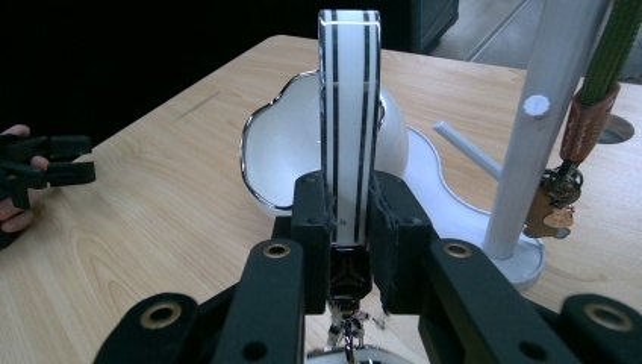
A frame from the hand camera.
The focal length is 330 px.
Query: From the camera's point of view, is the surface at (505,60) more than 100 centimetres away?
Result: yep
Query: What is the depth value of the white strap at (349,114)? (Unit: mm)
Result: 84 millimetres
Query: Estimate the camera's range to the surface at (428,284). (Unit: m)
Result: 0.073 metres
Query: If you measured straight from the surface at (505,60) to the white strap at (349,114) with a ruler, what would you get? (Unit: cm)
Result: 183.4 centimetres
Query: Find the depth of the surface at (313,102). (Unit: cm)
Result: 29.3 centimetres
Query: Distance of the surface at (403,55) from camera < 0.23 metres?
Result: nope
